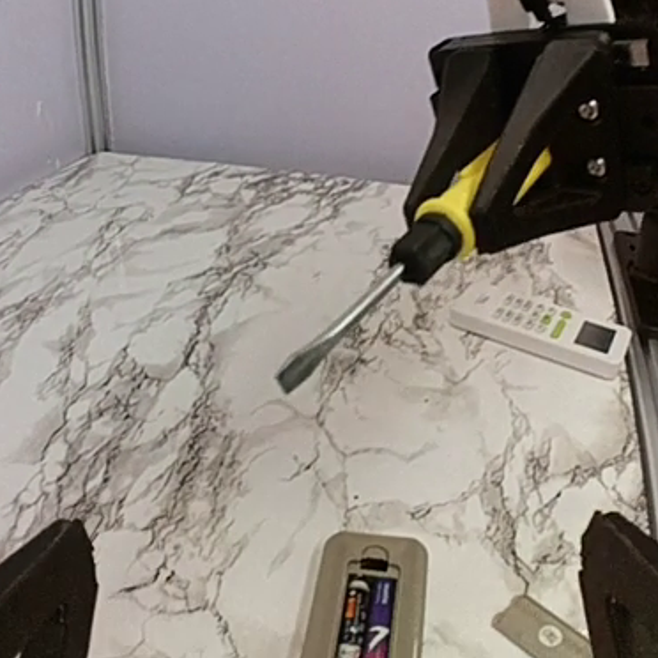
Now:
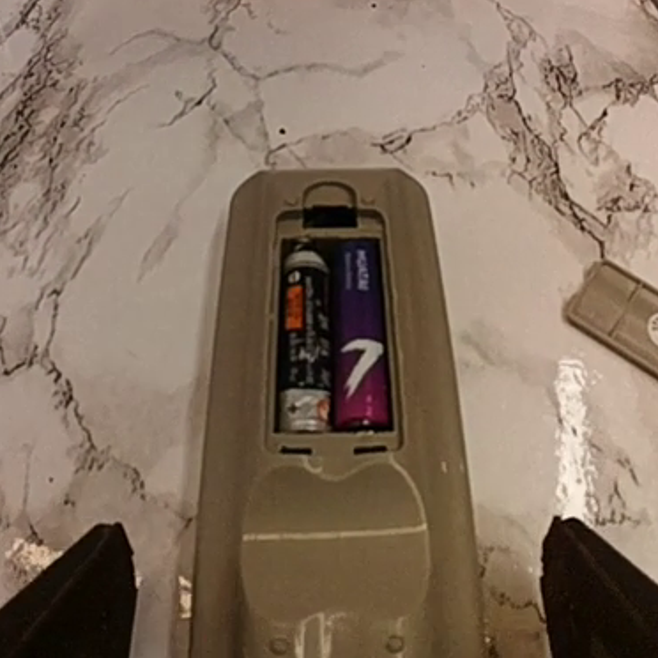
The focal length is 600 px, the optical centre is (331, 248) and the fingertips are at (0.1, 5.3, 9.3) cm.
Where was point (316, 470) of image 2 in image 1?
out of view
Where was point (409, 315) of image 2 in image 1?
[404, 617]
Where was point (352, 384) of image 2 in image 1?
[372, 645]
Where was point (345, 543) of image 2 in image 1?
out of view
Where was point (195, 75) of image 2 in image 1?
[306, 444]
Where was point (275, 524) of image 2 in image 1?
out of view
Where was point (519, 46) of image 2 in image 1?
[515, 440]
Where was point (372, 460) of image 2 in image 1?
out of view
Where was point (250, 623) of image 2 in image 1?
out of view
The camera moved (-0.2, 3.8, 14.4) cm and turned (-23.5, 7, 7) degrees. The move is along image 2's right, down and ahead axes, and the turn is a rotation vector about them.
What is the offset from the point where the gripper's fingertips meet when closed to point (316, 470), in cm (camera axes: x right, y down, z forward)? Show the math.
In image 1: out of view, so can't triangulate
Estimated depth: about 9.4 cm
Right of the camera = (x - centre x) * depth / focal length = (316 - 331) * 9.4 / 600 = -0.2 cm
Down from the camera = (y - centre y) * depth / focal length = (470 - 248) * 9.4 / 600 = 3.5 cm
From the fingertips = (right, down, depth) - fingertips = (-0.2, 3.5, 9.4) - (0.1, 5.3, 9.3) = (-0.3, -1.8, 0.1) cm
Would the fingertips close on that exact spot? maybe
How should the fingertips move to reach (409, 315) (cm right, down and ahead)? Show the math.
In image 1: (404, 617)
Lens distortion: too large to triangulate
Estimated depth: about 11.8 cm
Right of the camera = (x - centre x) * depth / focal length = (409 - 331) * 11.8 / 600 = 1.5 cm
Down from the camera = (y - centre y) * depth / focal length = (315 - 248) * 11.8 / 600 = 1.3 cm
From the fingertips = (right, down, depth) - fingertips = (1.5, 1.3, 11.8) - (0.1, 5.3, 9.3) = (1.4, -4.0, 2.5) cm
Would the fingertips close on that exact spot? no
